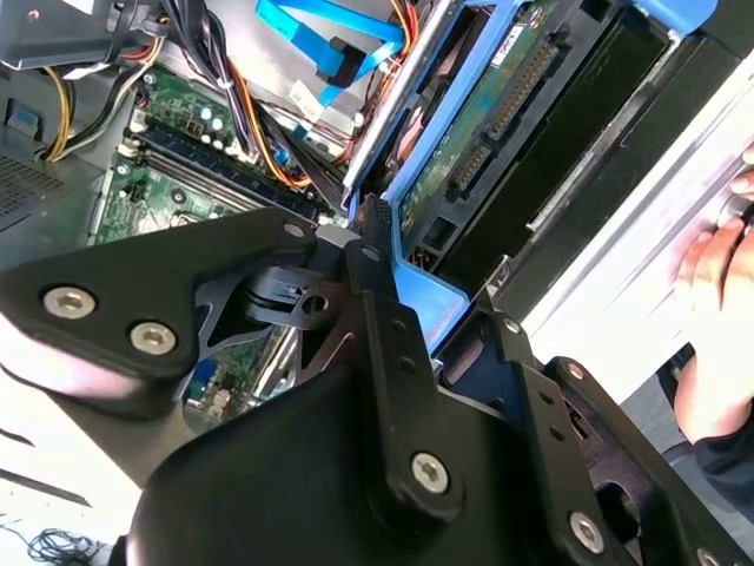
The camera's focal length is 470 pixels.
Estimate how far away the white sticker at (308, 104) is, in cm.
29.4
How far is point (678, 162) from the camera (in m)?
0.362
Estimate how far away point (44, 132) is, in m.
0.344
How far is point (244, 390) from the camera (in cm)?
44.3
